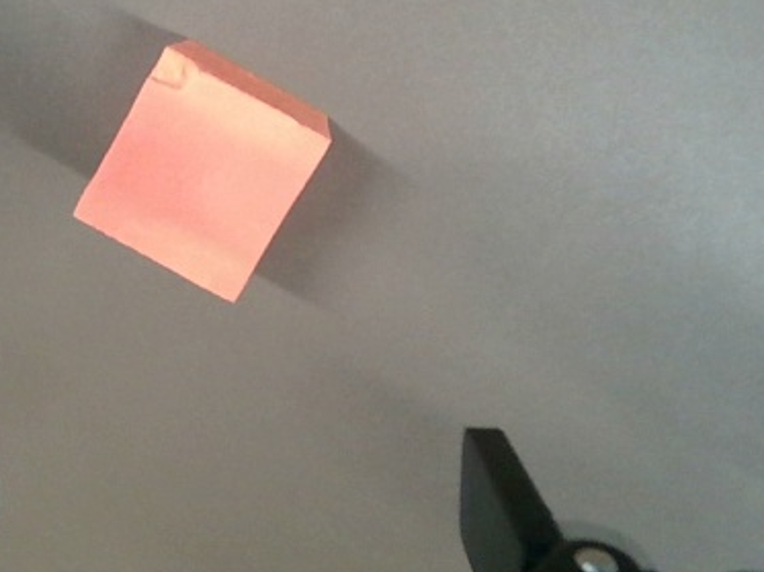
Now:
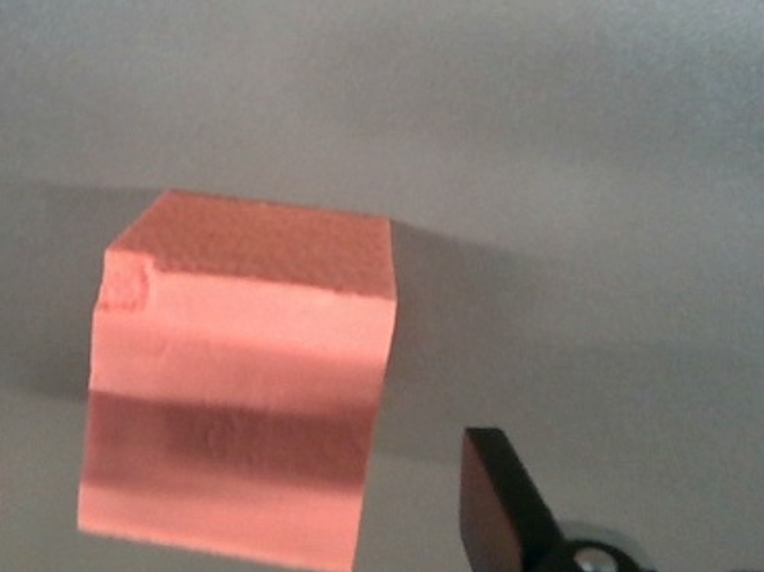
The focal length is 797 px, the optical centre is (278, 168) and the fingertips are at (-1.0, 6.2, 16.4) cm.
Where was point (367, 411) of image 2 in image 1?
[285, 204]
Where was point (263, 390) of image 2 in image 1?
[230, 165]
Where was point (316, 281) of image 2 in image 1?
[288, 112]
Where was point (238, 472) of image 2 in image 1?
[192, 214]
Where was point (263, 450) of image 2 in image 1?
[213, 205]
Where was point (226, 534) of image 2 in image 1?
[167, 250]
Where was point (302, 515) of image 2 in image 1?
[217, 259]
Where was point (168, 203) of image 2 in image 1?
[192, 46]
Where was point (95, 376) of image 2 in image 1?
[130, 118]
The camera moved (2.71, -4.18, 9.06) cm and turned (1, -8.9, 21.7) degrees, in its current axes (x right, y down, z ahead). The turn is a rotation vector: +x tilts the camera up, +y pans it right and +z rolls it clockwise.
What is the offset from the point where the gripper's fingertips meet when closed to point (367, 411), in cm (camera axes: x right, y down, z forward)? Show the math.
Match in image 1: (285, 204)
Lens distortion: small
With the camera's turn undone = (285, 204) rotated by (-1, 8.9, -21.7) degrees = (423, 190)
Shift in y = 190 − 411 = -221 px
Pixels from centre = 190 − 168 = 22 px
Depth = (focal length × move down − pixels from centre × move ahead) ÷ shift = (797 × (-4.18) − 22 × 9.06) ÷ (-221) = (-3331.46 − 199.32) ÷ (-221) = -3530.78 ÷ (-221) = 16.0 cm
Right of the camera = (x − centre x) × depth ÷ focal length = (367 − 278) × 16.0 ÷ 797 = 1.8 cm
Down from the camera = (y − centre y) × depth ÷ focal length = (411 − 168) × 16.0 ÷ 797 = 4.9 cm
Offset = (right, down, depth) − fingertips = (1.8, 4.9, 16.0) − (-1.0, 6.2, 16.4) = (2.8, -1.3, -0.4) cm
Between the fingers? maybe
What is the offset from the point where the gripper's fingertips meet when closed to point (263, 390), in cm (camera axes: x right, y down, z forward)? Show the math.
Match in image 1: (230, 165)
Lens distortion: small
With the camera's turn undone = (230, 165) rotated by (-1, 8.9, -21.7) degrees = (356, 173)
Shift in y = 173 − 390 = -217 px
Pixels from centre = 173 − 168 = 5 px
Depth = (focal length × move down − pixels from centre × move ahead) ÷ shift = (797 × (-4.18) − 5 × 9.06) ÷ (-217) = (-3331.46 − 45.3) ÷ (-217) = -3376.76 ÷ (-217) = 15.6 cm
Right of the camera = (x − centre x) × depth ÷ focal length = (263 − 278) × 15.6 ÷ 797 = -0.3 cm
Down from the camera = (y − centre y) × depth ÷ focal length = (390 − 168) × 15.6 ÷ 797 = 4.3 cm
Offset = (right, down, depth) − fingertips = (-0.3, 4.3, 15.6) − (-1.0, 6.2, 16.4) = (0.7, -1.9, -0.8) cm
Between the fingers? no
